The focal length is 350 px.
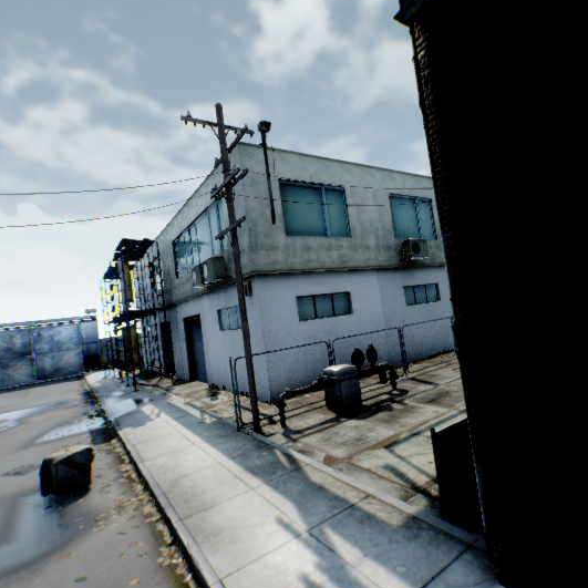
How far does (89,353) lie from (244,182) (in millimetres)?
35707

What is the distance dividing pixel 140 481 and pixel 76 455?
1677 mm

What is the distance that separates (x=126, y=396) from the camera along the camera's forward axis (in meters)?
19.9

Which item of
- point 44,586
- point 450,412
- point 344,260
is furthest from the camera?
point 344,260

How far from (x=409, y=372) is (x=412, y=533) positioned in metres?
10.4

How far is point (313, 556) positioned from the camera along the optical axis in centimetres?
472

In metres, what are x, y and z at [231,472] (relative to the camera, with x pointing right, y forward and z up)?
(-1.32, 7.85, -3.88)

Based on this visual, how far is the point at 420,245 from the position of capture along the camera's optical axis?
17.4 metres

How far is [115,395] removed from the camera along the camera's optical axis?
68.5 feet

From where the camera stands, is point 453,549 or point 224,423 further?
point 224,423

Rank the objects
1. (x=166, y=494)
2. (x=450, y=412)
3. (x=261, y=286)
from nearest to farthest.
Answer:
1. (x=166, y=494)
2. (x=450, y=412)
3. (x=261, y=286)

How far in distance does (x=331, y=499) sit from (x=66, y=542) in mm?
4707

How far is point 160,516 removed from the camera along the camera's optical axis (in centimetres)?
675

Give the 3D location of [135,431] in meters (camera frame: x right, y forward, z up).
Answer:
(-5.35, 12.49, -4.67)

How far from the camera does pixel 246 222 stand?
13460 millimetres

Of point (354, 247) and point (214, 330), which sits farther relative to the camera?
point (214, 330)

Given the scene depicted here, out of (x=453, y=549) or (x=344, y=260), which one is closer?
(x=453, y=549)

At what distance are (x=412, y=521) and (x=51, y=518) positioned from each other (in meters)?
7.11

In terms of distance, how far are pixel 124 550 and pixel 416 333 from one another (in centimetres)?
1513

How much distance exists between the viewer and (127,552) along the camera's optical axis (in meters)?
5.89

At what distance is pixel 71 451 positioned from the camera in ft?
29.3

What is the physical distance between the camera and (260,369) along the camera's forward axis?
45.2 ft

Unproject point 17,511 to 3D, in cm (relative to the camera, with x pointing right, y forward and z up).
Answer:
(-595, 810, -469)
